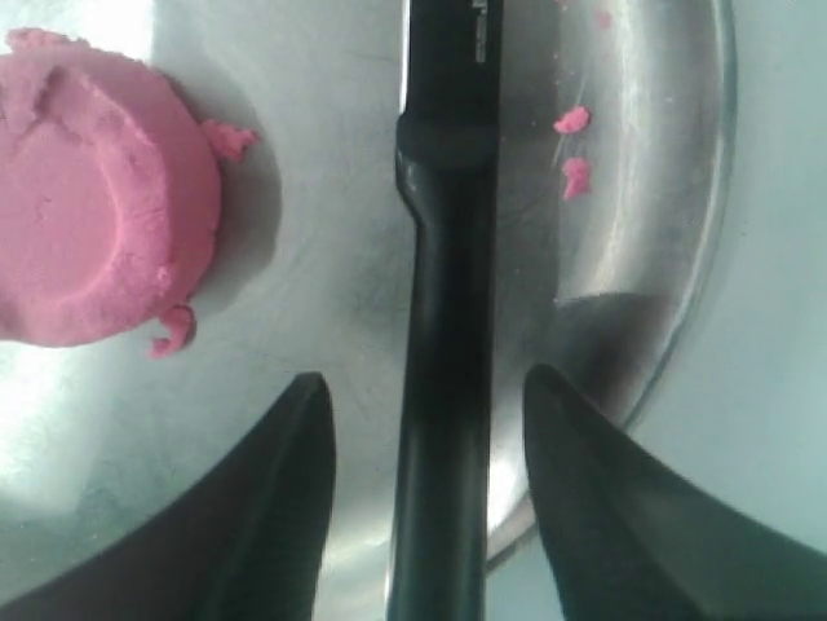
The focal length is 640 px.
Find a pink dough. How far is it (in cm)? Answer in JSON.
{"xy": [110, 181], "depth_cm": 12.2}
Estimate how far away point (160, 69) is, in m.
0.144
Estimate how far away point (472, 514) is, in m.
0.121
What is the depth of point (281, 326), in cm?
15.3
